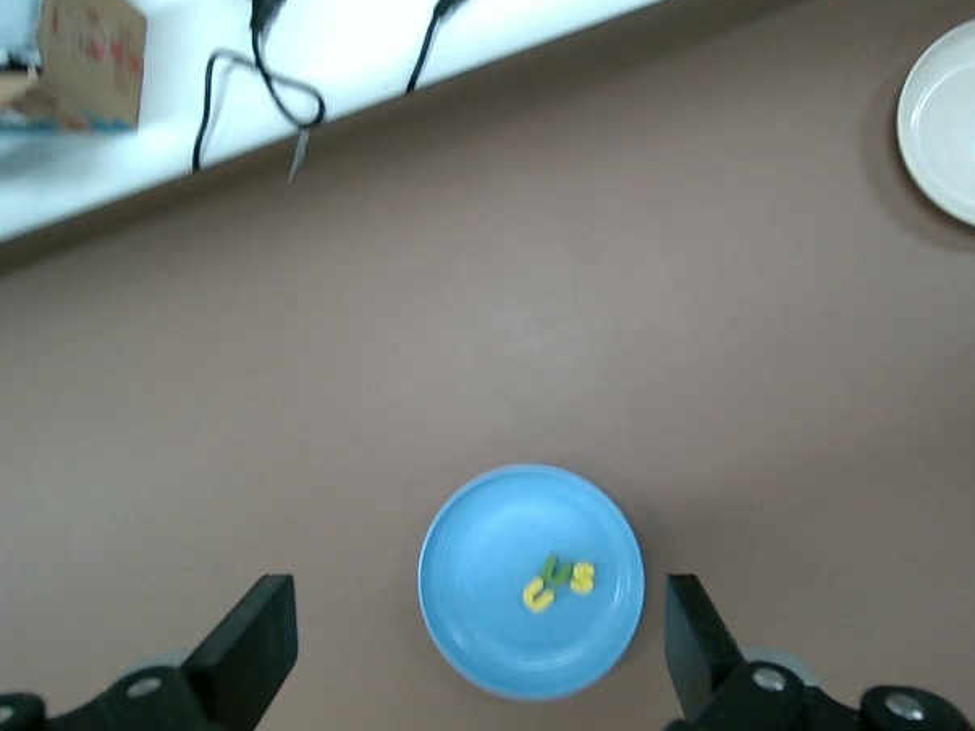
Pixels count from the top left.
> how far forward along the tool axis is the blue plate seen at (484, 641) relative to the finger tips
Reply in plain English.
The forward distance from the fingertips along the approach axis to the blue plate seen at (484, 641) is 373 millimeters.
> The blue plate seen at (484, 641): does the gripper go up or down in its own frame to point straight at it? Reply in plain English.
In gripper coordinates, pointing straight at the blue plate seen at (484, 641) requires the gripper to move down.
